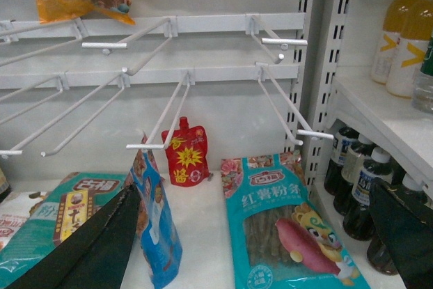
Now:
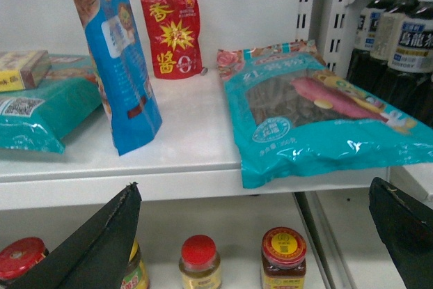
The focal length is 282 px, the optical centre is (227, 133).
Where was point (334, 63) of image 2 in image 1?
[316, 163]
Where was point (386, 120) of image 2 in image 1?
[339, 271]
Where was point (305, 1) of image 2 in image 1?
[292, 121]
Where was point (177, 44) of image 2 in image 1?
[190, 163]
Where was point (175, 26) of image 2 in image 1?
[187, 150]
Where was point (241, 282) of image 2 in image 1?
out of view
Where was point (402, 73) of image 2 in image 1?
[360, 205]
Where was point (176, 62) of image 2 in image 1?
[188, 175]
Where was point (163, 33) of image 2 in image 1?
[178, 156]
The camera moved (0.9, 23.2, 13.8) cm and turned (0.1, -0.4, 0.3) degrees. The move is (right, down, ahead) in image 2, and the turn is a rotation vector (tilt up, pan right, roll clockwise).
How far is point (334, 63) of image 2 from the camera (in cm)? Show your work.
Match in image 1: (316, 163)
Lens distortion: small
Without the rotation = (316, 163) rotated by (-0.1, 0.4, -0.3) degrees = (318, 163)
Shift in y = 163 − 63 = 100 px
Pixels from centre = 163 − 133 = 30 px
Depth = (focal length × move down − pixels from centre × move ahead) / shift = (282 × 23.2 − 30 × 13.8) / 100 = (6542.4 − 414) / 100 = 6128.4 / 100 = 61.3 cm
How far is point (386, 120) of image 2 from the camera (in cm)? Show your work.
Match in image 1: (339, 271)
Lens distortion: small
Without the rotation = (339, 271) rotated by (-0.1, 0.4, -0.3) degrees = (342, 271)
Shift in y = 271 − 120 = 151 px
Pixels from centre = 271 − 133 = 138 px
Depth = (focal length × move down − pixels from centre × move ahead) / shift = (282 × 23.2 − 138 × 13.8) / 151 = (6542.4 − 1904.4) / 151 = 4638 / 151 = 30.7 cm
